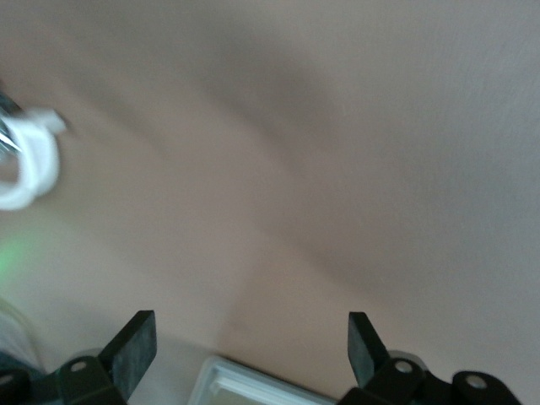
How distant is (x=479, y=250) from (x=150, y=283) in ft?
1.05

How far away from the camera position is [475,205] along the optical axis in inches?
8.54

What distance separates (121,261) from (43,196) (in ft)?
0.33

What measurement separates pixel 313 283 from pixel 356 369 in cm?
16.6

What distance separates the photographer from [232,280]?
32.6 cm

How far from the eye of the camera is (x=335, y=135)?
8.35 inches

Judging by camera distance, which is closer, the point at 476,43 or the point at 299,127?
the point at 476,43

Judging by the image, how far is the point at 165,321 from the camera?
1.336 ft

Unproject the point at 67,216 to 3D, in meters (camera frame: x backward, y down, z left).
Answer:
(-0.329, 0.010, 0.207)

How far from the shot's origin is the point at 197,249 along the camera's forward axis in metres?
0.31

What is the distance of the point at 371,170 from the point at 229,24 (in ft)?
0.42

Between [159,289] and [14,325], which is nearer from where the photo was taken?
[159,289]

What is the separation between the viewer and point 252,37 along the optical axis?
7.46 inches

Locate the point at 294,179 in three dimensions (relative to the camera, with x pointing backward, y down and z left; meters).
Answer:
(-0.239, -0.020, -0.016)

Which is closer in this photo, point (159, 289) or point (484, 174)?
point (484, 174)

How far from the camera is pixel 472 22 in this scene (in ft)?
0.53

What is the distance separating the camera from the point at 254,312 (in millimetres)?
350
